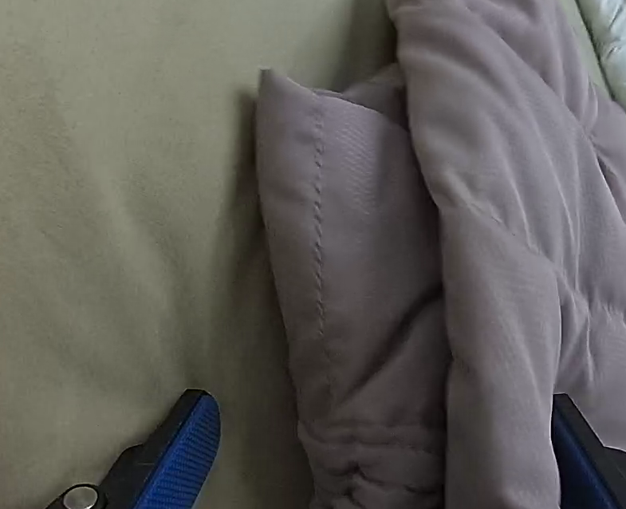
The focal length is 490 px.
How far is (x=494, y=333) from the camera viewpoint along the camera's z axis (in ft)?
0.300

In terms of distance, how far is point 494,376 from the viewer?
88 mm

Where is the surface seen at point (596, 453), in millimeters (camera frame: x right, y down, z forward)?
(53, 38, 78)

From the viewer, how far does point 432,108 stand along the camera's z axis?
11.4cm

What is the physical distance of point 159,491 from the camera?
0.082 m

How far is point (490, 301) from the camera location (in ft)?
0.307

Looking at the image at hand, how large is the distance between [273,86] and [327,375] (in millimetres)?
73

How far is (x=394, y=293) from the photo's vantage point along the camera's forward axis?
10.9 cm

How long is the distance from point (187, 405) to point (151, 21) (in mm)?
96

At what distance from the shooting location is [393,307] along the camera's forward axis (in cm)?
10.8

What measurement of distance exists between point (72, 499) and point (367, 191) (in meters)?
0.090

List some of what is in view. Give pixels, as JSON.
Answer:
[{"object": "mauve padded jacket", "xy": [508, 236]}]

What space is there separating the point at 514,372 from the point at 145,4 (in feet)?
0.415

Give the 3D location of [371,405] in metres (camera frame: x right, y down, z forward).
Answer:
(0.012, 0.032, 0.103)

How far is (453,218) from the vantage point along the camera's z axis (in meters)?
0.101
